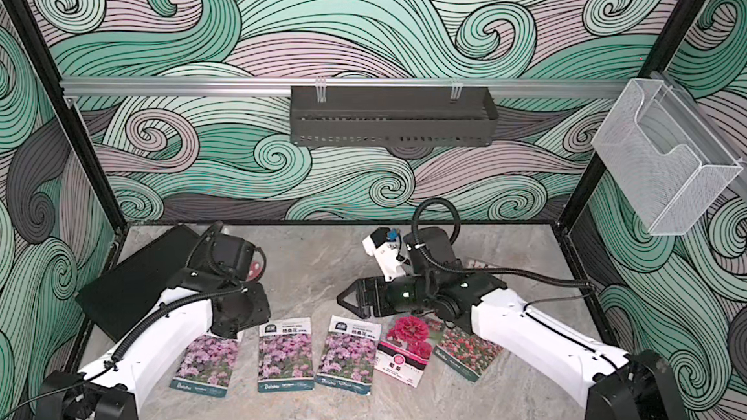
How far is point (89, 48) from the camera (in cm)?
93.3
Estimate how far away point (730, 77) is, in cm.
78.3
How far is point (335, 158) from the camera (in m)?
1.13
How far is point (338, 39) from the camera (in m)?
0.91
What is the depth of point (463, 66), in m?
0.95
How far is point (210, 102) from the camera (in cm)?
102.8
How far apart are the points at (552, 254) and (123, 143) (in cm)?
107.3
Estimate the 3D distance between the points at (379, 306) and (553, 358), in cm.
28.3
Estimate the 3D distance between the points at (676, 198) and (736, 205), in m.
0.11
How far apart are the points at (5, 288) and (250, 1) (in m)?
0.68
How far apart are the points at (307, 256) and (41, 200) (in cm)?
58.4
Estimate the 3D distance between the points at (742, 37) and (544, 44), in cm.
29.9
